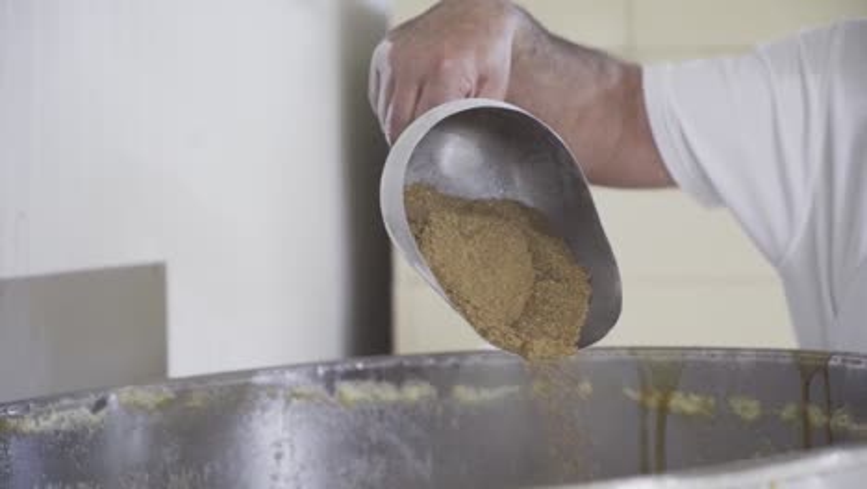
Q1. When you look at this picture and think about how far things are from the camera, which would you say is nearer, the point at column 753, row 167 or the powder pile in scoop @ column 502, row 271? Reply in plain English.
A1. Out of the point at column 753, row 167 and the powder pile in scoop @ column 502, row 271, closest to the camera is the powder pile in scoop @ column 502, row 271.

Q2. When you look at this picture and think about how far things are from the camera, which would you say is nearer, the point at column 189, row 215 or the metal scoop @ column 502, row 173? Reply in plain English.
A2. Out of the point at column 189, row 215 and the metal scoop @ column 502, row 173, closest to the camera is the metal scoop @ column 502, row 173.

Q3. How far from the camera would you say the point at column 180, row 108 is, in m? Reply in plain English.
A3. The depth of the point at column 180, row 108 is 1.386 m.

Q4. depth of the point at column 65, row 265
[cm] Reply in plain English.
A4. The estimated depth of the point at column 65, row 265 from the camera is 117.1 cm.

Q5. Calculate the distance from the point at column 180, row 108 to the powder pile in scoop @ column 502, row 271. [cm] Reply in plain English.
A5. The estimated distance from the powder pile in scoop @ column 502, row 271 to the point at column 180, row 108 is 37.9 cm.

